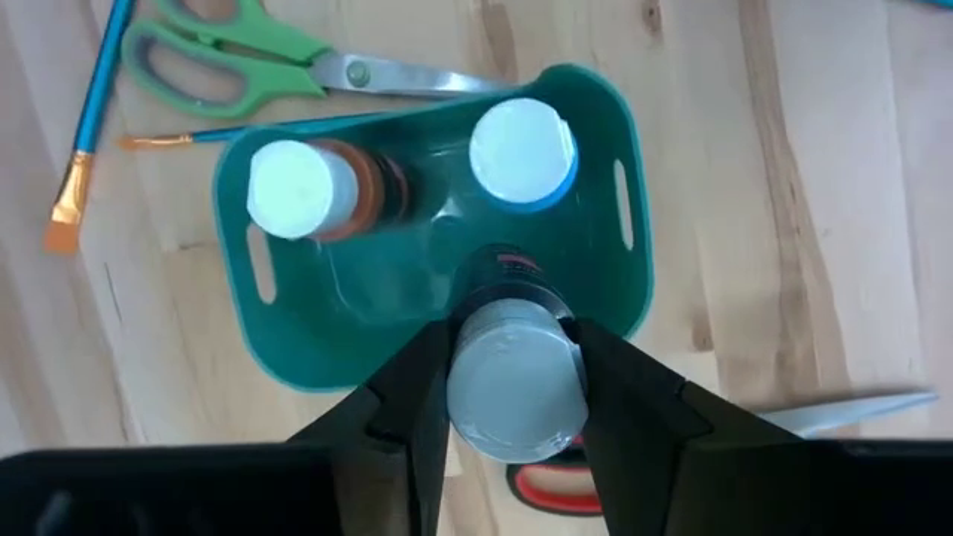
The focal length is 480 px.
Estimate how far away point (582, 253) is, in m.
0.22
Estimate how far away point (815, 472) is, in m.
0.04
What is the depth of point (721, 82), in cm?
20.9
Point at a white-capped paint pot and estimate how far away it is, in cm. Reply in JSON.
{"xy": [524, 154], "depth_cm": 12.3}
